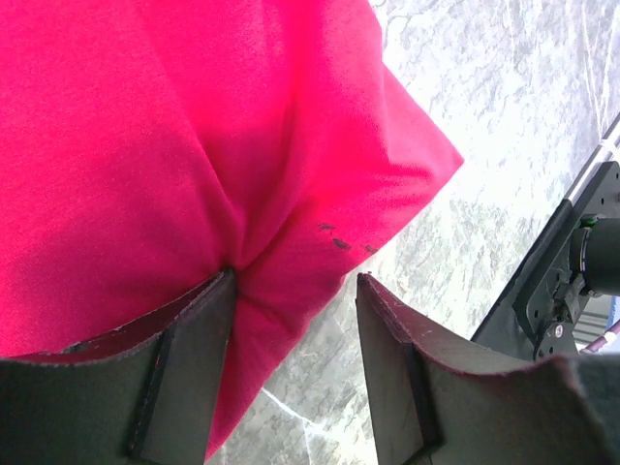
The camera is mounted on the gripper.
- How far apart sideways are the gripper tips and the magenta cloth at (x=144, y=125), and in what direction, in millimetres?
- Left 46 millimetres.
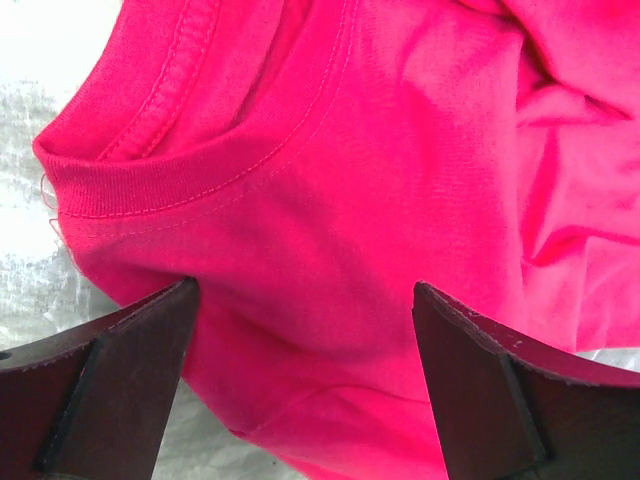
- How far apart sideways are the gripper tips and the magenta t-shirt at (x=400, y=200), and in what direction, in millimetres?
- Right 39 millimetres.
